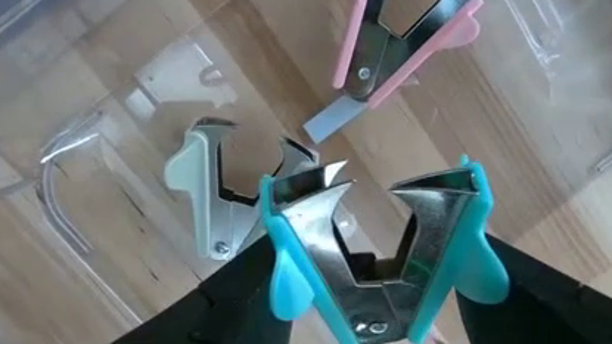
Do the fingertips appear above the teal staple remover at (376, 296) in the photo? Yes.
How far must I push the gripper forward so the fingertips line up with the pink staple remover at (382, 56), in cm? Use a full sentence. Depth-wise, along the approach, the pink staple remover at (382, 56) lies in front of the fingers by 7.8 cm.
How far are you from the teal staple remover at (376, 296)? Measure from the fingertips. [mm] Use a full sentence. The teal staple remover at (376, 296) is located 17 mm from the end effector's fingertips.
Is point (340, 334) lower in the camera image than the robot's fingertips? Yes.
